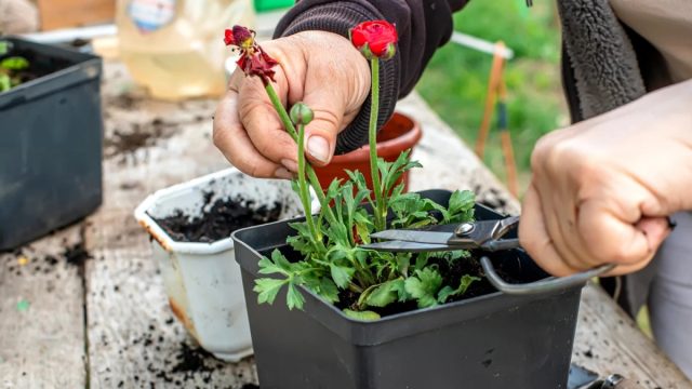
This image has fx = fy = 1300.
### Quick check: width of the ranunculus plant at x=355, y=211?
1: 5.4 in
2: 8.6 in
1

